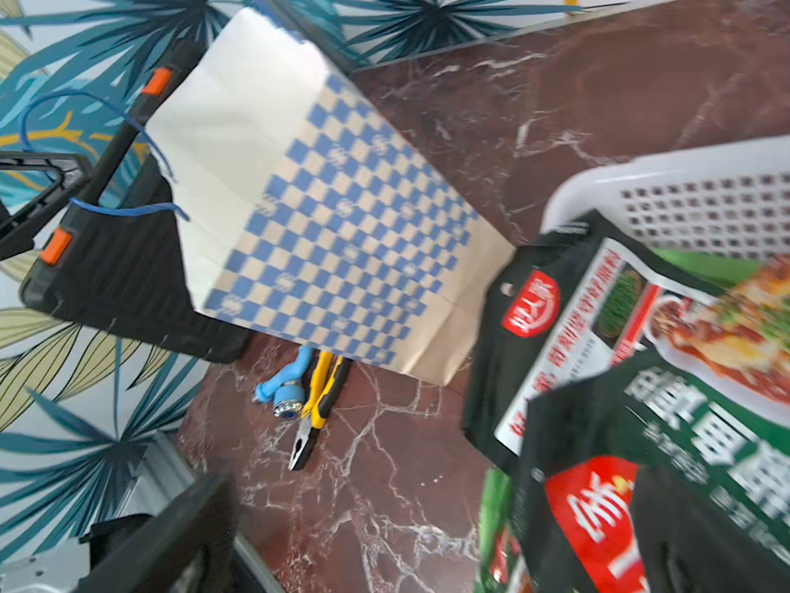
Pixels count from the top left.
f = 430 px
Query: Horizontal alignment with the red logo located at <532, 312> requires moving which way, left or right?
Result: Looks like right.
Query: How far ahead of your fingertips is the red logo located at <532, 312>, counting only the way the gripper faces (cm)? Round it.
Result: Around 18 centimetres forward.
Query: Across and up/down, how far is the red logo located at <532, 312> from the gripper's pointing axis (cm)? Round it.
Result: Go 7 centimetres right and 8 centimetres down.
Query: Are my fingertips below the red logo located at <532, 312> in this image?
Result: Yes.
